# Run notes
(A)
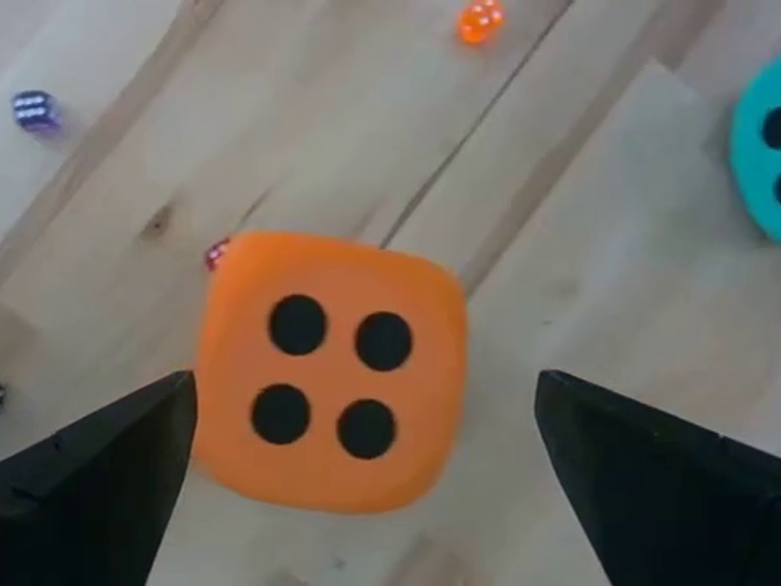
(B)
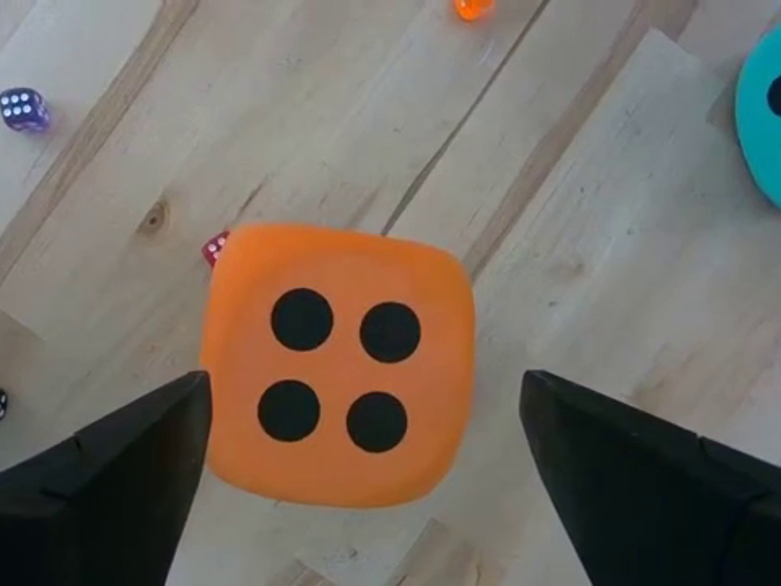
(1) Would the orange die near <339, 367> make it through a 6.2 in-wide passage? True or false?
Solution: True.
